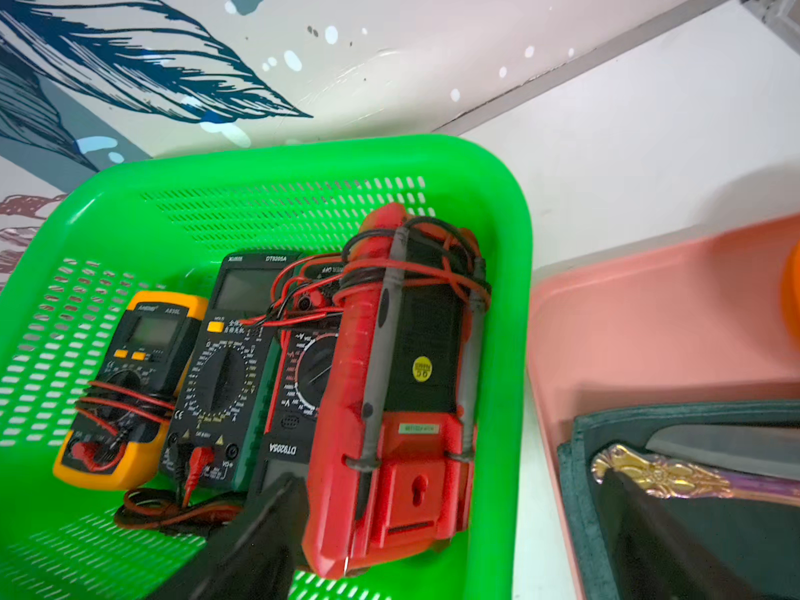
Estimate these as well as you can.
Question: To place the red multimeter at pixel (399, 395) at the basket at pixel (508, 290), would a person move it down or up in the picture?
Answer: Up.

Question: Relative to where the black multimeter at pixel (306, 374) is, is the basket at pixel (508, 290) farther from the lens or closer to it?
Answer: Closer.

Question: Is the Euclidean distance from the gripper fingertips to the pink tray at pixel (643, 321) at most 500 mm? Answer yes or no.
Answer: Yes.

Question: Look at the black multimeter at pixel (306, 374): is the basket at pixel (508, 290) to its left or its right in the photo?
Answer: Right.

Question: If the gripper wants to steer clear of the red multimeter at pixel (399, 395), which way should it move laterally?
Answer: Right.

